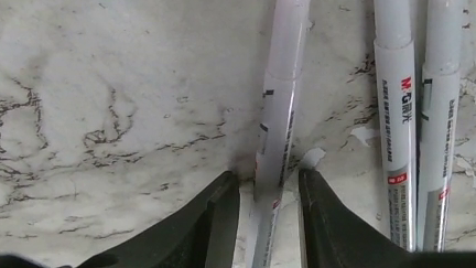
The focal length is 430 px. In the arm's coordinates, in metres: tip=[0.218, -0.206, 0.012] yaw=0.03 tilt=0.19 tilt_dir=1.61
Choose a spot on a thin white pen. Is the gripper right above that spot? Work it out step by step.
Thin white pen: pixel (282, 74)
Going straight down, the gripper lands at: (267, 178)
Error right in the image ≈ 0.005 m
Error up in the image ≈ 0.045 m
Image right, in the arm's axes = (cos(yaw), sin(yaw)) = (cos(0.03), sin(0.03)) = (1.000, 0.030)
Image up, in the arm's axes = (-sin(yaw), cos(yaw)) = (-0.030, 1.000)
Move = error right × image right + error up × image up = 0.005 × (1.000, 0.030) + 0.045 × (-0.030, 1.000) = (0.004, 0.045) m
Goal = tip + move = (0.218, -0.206) + (0.004, 0.045) = (0.222, -0.161) m
Length of the move = √(0.004² + 0.045²) = 0.045 m
Lined up (within 0.02 m)? 0.045 ≥ 0.02, so no
